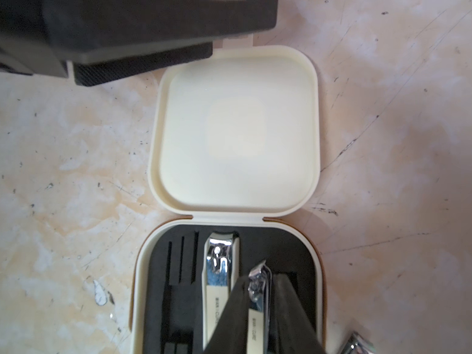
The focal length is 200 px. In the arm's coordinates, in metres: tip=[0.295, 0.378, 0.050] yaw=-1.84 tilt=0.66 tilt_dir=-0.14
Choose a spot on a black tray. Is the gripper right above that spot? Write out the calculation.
Black tray: pixel (282, 246)
Where the gripper would land: (259, 292)
Gap right in the picture: about 0.011 m
Gap up in the picture: about 0.020 m
Picture right, in the arm's axes = (cos(yaw), sin(yaw)) = (cos(-1.84), sin(-1.84)) = (-0.266, -0.964)
Picture up, in the arm's axes = (-sin(yaw), cos(yaw)) = (0.964, -0.266)
Move = gap right * picture right + gap up * picture up = 0.011 * (-0.266, -0.964) + 0.020 * (0.964, -0.266) = (0.016, -0.016) m
Target = tip + move = (0.295, 0.378) + (0.016, -0.016) = (0.311, 0.362) m
Distance to move = sqrt(0.016^2 + (-0.016)^2) = 0.023 m
Lined up (within 0.02 m)? 0.023 >= 0.02, so no
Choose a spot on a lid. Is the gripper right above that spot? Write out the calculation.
Lid: pixel (237, 132)
Where the gripper would land: (259, 292)
Gap right in the picture: about -0.017 m
Gap up in the picture: about 0.087 m
Picture right, in the arm's axes = (cos(yaw), sin(yaw)) = (cos(-1.84), sin(-1.84)) = (-0.266, -0.964)
Picture up, in the arm's axes = (-sin(yaw), cos(yaw)) = (0.964, -0.266)
Move = gap right * picture right + gap up * picture up = -0.017 * (-0.266, -0.964) + 0.087 * (0.964, -0.266) = (0.088, -0.007) m
Target = tip + move = (0.295, 0.378) + (0.088, -0.007) = (0.383, 0.371) m
Distance to move = sqrt(0.088^2 + (-0.007)^2) = 0.088 m
Lined up (within 0.02 m)? 0.088 >= 0.02, so no
